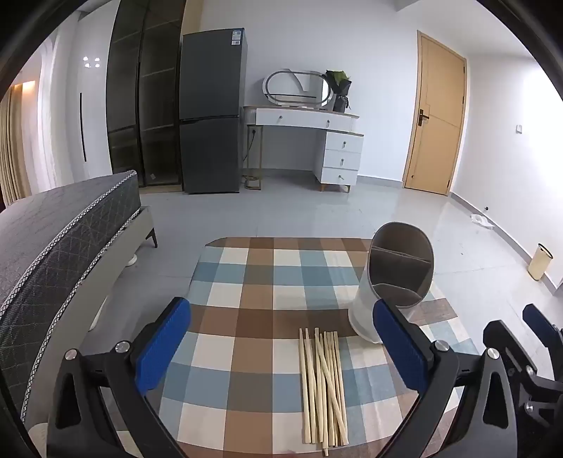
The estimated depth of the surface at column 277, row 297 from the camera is 0.4m.
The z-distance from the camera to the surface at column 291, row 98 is 1.7m.
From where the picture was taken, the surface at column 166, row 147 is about 1.6m away.
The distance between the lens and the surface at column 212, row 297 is 0.4m.
